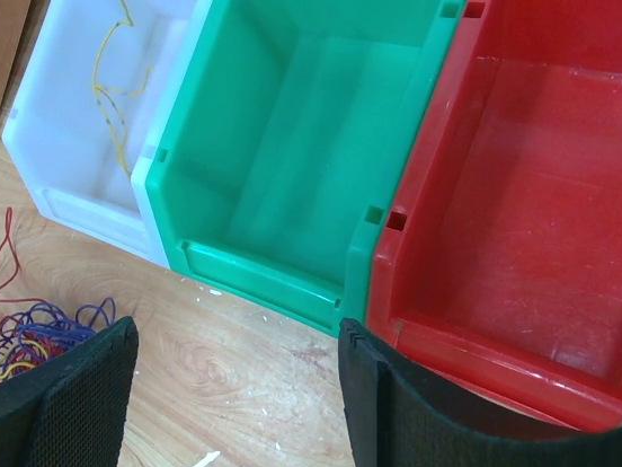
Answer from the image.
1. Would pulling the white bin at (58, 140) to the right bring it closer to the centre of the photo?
Yes
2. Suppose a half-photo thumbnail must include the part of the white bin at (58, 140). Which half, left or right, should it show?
Left
